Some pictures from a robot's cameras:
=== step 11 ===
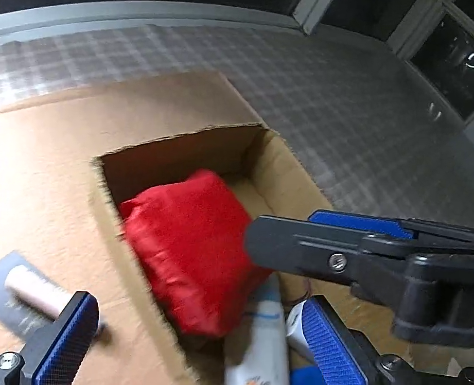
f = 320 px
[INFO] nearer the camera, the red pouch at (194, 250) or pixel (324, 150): The red pouch at (194, 250)
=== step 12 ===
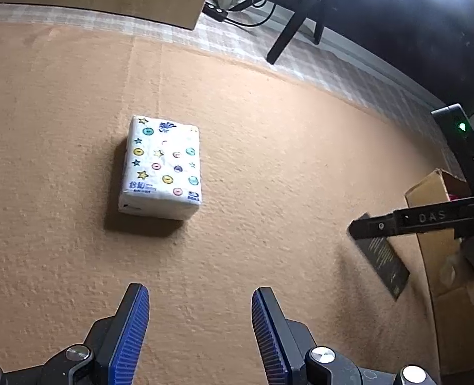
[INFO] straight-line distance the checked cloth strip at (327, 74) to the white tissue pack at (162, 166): 38.4 cm
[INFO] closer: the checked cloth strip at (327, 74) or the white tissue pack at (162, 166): The white tissue pack
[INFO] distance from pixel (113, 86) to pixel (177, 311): 20.7 cm
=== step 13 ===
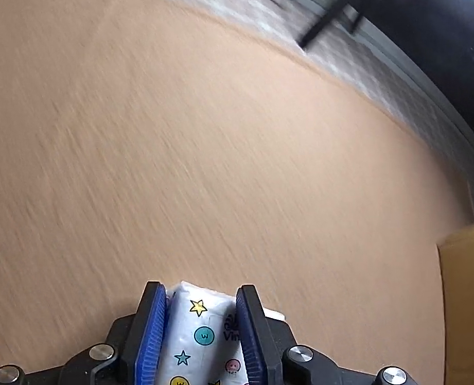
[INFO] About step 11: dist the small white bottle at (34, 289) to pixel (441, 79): 151.6 cm
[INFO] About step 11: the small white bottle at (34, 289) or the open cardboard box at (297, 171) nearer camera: The small white bottle
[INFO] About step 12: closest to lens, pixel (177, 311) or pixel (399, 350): Pixel (177, 311)
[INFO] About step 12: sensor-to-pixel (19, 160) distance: 19.4 cm
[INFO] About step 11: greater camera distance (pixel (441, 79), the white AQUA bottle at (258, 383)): Pixel (441, 79)
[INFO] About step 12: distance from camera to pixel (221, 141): 29.1 cm
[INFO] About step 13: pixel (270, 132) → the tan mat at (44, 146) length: 12.8 cm
